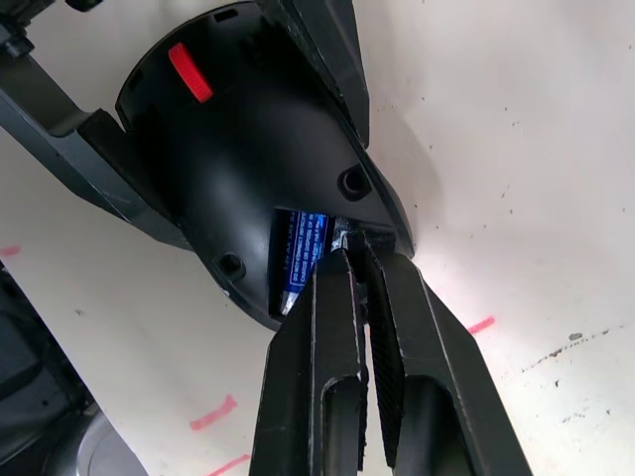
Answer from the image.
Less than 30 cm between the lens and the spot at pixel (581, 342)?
Yes.
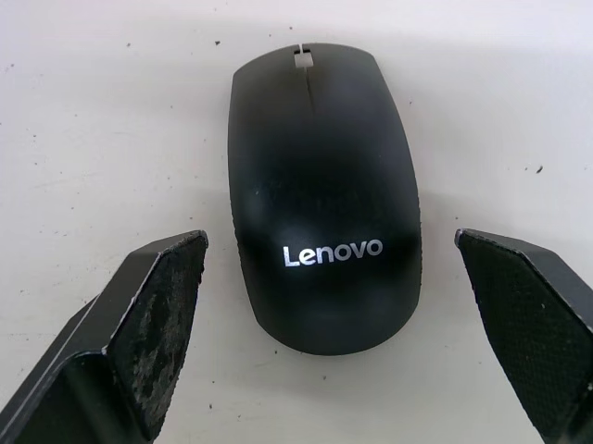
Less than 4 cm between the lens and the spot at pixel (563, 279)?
No.
